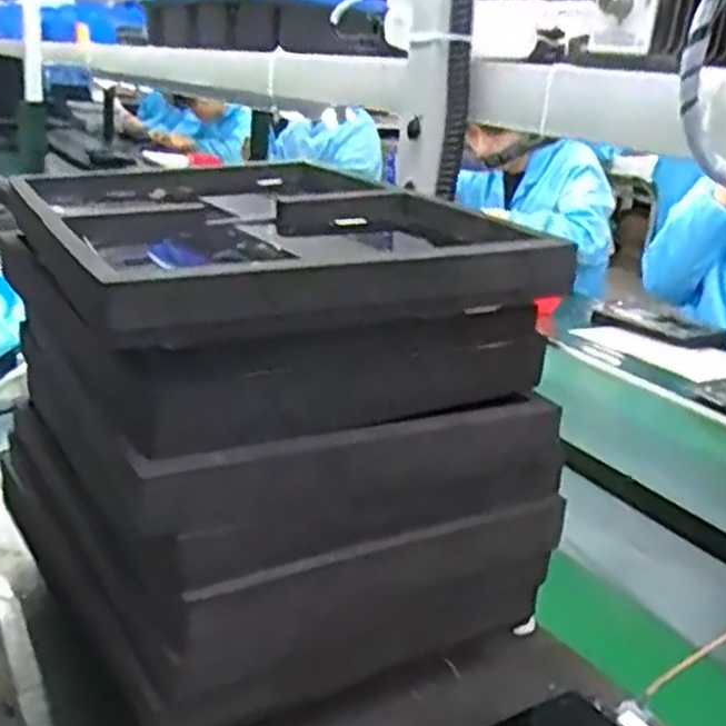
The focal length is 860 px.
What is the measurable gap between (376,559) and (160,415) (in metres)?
0.17

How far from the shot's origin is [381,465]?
515 millimetres

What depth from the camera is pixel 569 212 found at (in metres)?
2.01

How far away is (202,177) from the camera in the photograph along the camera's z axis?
793 mm

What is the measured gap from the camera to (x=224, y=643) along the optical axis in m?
0.49

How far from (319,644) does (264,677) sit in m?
0.04

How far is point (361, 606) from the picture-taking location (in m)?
0.53

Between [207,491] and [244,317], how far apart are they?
9.8 cm

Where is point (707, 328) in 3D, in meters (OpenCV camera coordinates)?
(0.683, -0.068, 1.726)

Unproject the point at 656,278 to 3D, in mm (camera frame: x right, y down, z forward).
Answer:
(583, -168, 1728)

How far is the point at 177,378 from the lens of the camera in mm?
459

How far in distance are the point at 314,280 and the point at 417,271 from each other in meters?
0.06

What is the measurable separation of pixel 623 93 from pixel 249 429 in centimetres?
39.4

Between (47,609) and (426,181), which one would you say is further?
(426,181)

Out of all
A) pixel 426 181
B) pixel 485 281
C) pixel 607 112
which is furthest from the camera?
pixel 426 181

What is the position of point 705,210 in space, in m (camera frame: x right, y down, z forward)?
(0.651, -0.290, 1.656)

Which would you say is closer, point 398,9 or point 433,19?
point 433,19

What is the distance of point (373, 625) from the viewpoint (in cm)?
53.2

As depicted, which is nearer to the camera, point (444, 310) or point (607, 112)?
point (444, 310)

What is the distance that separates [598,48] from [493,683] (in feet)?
1.53

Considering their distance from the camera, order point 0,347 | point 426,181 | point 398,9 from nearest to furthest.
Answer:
1. point 426,181
2. point 398,9
3. point 0,347

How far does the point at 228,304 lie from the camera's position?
0.45 metres

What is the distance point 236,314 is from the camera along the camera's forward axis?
45.5cm
